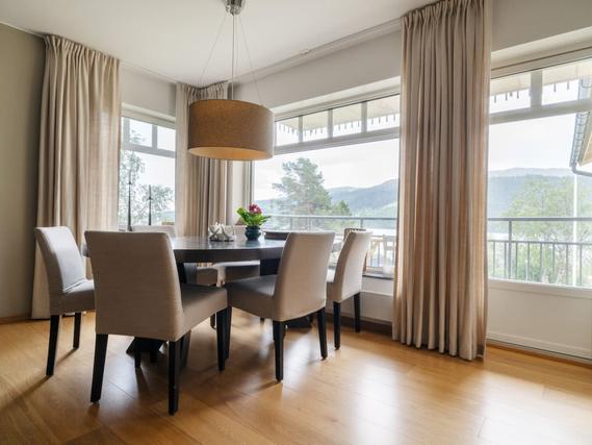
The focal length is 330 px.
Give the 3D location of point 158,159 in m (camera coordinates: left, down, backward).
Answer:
(1.77, -0.81, -4.28)

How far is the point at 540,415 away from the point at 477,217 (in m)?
1.22

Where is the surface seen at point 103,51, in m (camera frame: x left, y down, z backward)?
(1.96, -1.75, -3.41)

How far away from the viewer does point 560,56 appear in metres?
2.25

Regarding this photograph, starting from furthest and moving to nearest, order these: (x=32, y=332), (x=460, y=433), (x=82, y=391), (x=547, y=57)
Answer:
(x=32, y=332) → (x=547, y=57) → (x=82, y=391) → (x=460, y=433)

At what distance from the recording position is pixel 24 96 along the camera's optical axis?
311 cm

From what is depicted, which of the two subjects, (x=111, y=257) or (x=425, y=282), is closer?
(x=111, y=257)

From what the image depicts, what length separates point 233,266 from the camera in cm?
302

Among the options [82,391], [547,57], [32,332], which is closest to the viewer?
[82,391]

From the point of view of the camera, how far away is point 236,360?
221cm

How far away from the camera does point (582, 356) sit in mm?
2116

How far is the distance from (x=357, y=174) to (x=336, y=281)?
4.90 ft

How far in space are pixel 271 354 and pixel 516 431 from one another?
4.78ft

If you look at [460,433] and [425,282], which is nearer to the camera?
[460,433]

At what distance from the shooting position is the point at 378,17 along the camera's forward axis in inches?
105

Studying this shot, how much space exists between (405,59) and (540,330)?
2.29m

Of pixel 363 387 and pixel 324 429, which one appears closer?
pixel 324 429

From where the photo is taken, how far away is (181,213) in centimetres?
422

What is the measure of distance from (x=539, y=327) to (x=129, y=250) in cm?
269

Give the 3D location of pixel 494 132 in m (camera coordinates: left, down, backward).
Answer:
(-1.61, -0.72, -2.57)

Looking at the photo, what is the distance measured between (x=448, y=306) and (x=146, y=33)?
3.50 meters

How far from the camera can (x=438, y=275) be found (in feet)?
7.98

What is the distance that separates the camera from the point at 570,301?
7.11 feet
